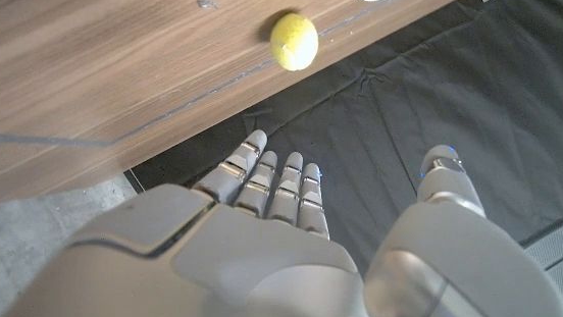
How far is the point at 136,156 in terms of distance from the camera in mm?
573

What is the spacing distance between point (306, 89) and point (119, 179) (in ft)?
1.943

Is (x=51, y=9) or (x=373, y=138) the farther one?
(x=373, y=138)

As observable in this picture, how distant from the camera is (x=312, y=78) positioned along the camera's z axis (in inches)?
27.31

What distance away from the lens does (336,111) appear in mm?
697

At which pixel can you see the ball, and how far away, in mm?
(294, 41), 295 mm

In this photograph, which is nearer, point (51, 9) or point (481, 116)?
point (51, 9)

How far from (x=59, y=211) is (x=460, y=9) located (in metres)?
1.161

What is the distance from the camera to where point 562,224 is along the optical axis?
705 millimetres

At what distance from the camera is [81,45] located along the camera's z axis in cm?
20.4

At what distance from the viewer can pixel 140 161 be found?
2.081 feet

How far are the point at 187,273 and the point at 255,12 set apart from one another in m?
0.287

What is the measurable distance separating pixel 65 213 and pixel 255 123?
0.482 m

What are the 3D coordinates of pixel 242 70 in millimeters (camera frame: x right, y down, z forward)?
(-66, -140, 408)

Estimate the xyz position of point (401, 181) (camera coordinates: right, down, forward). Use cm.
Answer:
(39.4, 7.1, 71.0)

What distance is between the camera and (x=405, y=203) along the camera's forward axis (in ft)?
2.344

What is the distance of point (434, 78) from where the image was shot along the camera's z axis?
686 mm

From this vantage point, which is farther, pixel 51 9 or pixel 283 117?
pixel 283 117
